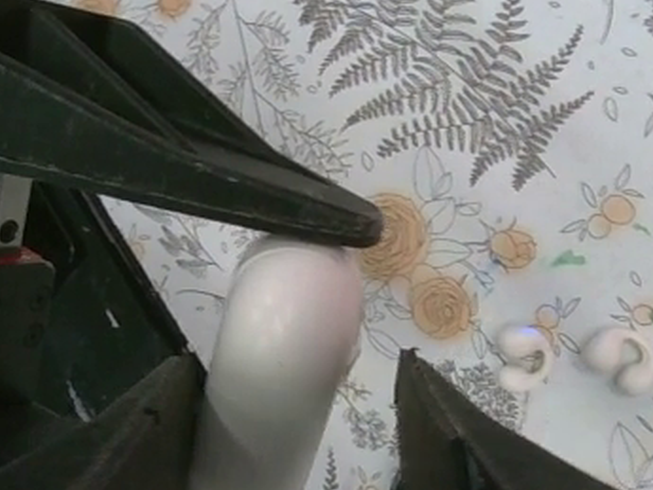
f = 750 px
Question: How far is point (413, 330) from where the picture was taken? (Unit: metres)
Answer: Close to 0.331 m.

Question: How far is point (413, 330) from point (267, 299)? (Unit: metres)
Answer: Around 0.212 m.

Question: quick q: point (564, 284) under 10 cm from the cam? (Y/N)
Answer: N.

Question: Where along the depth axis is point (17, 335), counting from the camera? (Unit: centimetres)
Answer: Around 17.8 cm.

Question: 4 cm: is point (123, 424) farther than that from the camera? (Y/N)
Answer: Y.

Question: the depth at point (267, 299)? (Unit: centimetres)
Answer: Looks like 12.6 cm.

